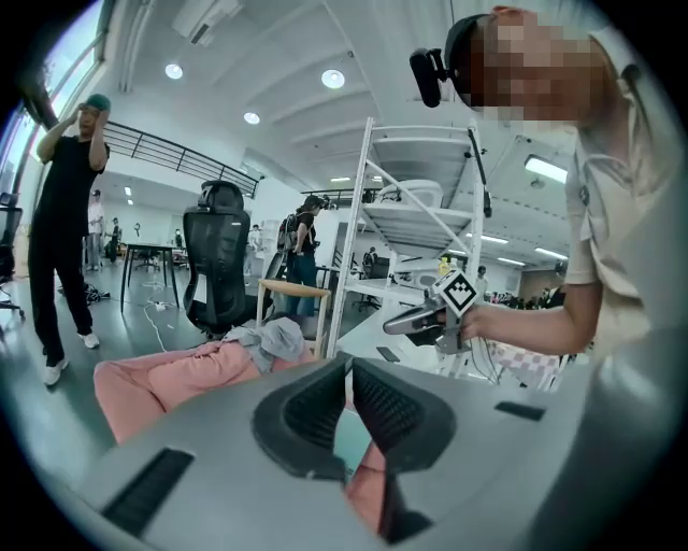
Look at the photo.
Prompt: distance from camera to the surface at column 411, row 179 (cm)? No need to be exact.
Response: Approx. 113 centimetres

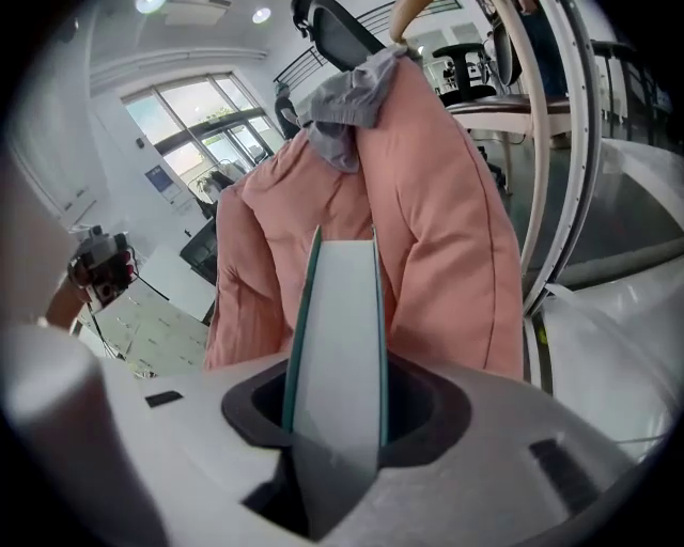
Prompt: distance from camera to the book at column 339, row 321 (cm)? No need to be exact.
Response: Approx. 8 centimetres

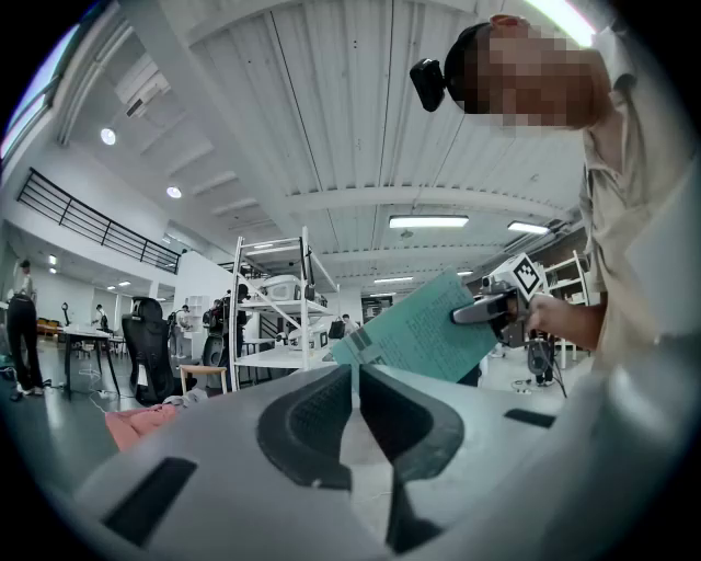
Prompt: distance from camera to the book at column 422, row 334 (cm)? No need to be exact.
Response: Approx. 25 centimetres

